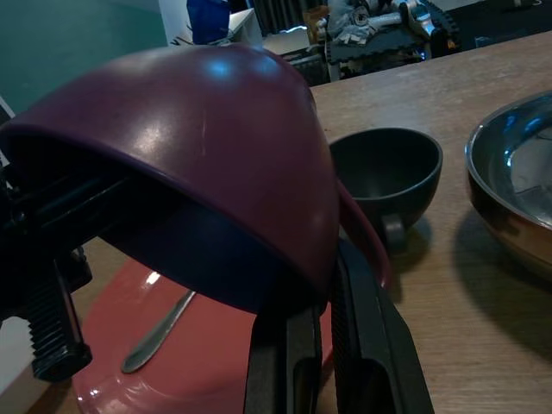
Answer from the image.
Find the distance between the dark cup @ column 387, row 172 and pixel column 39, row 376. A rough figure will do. 27 cm
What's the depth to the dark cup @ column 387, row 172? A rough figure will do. 29 cm
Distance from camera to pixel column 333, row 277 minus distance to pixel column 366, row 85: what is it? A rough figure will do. -46 cm
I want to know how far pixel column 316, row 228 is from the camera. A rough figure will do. 8 cm
